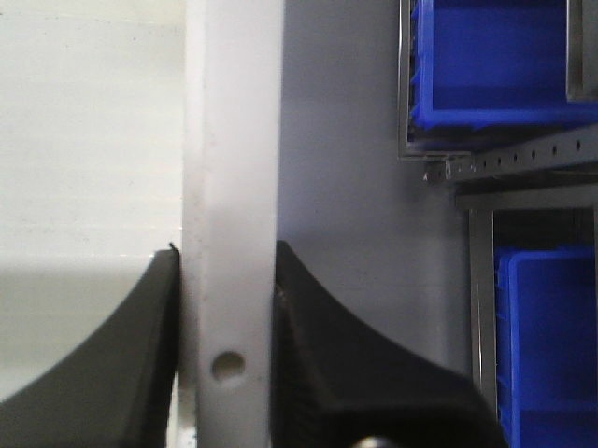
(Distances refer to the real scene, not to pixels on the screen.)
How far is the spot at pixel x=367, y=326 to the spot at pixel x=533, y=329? 39.8 inches
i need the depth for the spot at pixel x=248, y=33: 3.6 inches
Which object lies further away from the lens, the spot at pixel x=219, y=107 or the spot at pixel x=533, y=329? The spot at pixel x=533, y=329
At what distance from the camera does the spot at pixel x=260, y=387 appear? 3.7 inches
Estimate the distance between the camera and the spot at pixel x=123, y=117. 11.4 inches
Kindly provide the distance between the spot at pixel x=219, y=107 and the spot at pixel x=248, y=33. 0.6 inches
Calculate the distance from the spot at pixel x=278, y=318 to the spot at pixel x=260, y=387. 0.6 inches
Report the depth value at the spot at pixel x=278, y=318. 3.5 inches
